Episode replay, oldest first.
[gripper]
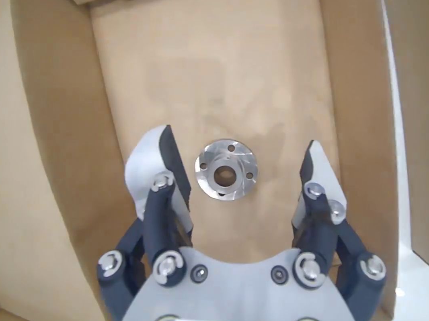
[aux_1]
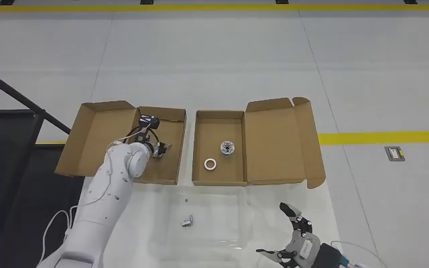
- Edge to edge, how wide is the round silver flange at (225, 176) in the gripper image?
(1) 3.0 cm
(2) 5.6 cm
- (2) 5.6 cm
